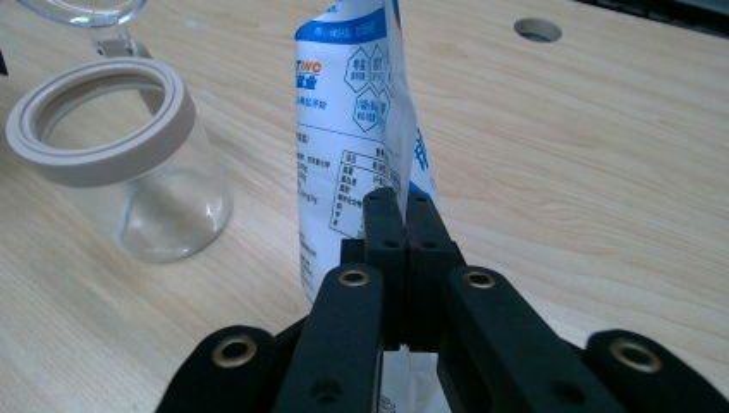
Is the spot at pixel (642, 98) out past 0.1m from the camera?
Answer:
yes
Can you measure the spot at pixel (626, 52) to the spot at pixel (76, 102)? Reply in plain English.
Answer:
Best guess: 0.46m.
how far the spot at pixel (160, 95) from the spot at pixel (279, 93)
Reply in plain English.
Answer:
It's about 0.14m.
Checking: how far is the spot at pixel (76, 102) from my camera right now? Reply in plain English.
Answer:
The camera is 0.20m from the spot at pixel (76, 102).
